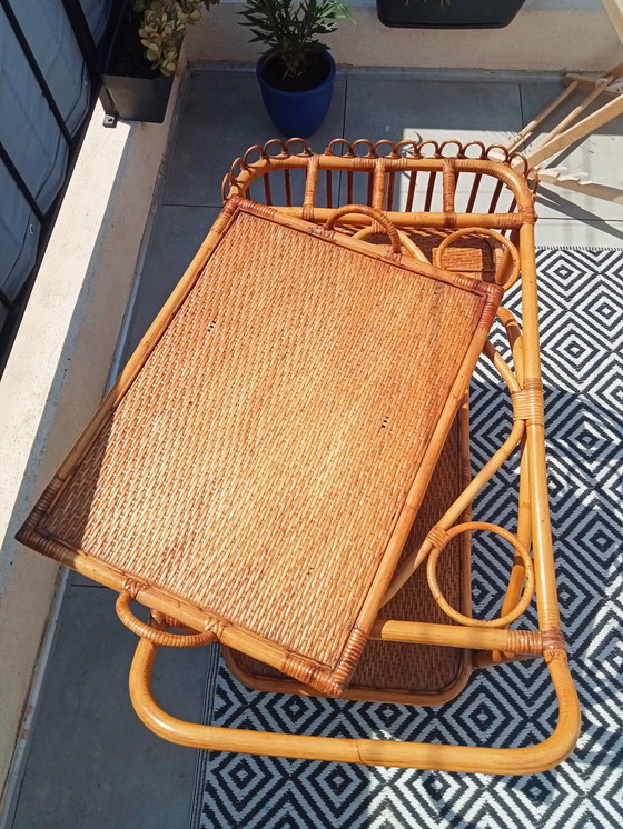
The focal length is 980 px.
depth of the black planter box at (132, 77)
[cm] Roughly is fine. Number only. 154
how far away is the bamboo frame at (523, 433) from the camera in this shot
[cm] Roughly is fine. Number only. 116
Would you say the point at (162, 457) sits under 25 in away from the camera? No.
